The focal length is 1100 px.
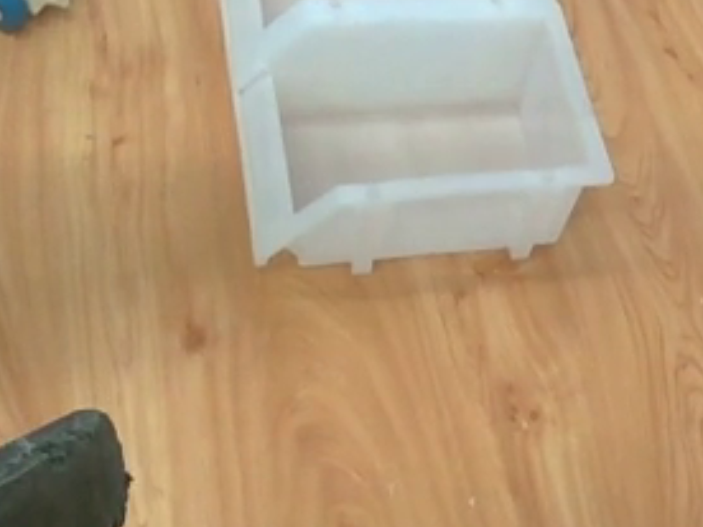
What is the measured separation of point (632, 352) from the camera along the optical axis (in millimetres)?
584

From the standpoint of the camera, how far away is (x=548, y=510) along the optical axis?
1.749 feet

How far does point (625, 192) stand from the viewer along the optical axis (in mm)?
640

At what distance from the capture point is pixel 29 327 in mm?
567

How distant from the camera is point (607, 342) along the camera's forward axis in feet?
1.921

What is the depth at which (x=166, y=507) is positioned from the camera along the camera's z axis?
0.522 metres

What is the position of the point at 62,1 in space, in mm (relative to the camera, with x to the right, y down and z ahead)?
(-164, -151, 664)

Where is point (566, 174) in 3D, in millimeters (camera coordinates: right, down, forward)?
(110, -45, 545)

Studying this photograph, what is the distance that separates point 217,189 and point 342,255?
84mm

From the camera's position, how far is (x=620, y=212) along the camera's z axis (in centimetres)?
63.2

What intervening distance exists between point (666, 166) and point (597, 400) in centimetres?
17.0

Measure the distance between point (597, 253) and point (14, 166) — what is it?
32.4cm

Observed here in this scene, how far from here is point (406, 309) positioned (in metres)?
0.588

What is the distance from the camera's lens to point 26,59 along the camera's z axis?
0.654 m

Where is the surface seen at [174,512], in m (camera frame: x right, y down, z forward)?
(-0.081, 0.117, 0.522)

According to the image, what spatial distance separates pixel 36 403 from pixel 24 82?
19.9cm

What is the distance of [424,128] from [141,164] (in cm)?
16.2
